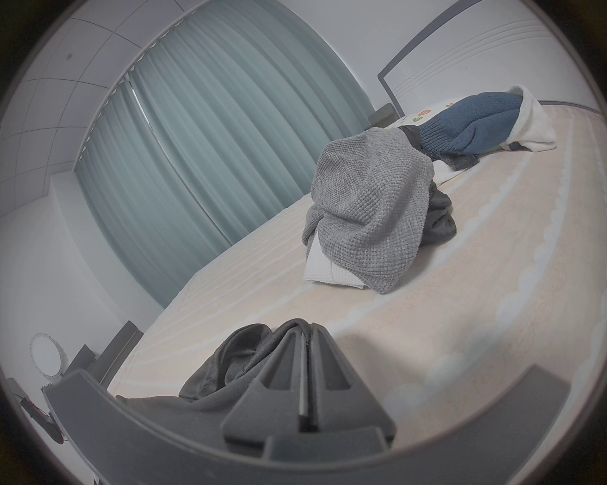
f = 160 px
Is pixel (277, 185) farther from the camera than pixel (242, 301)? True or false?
True.
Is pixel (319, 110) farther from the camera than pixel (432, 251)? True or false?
True.
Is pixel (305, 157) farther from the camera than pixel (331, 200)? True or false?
True.
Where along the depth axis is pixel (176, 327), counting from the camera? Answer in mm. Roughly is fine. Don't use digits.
Three hundred seventy-one millimetres.
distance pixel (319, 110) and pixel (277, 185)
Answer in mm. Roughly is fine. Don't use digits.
Seven hundred eleven millimetres.
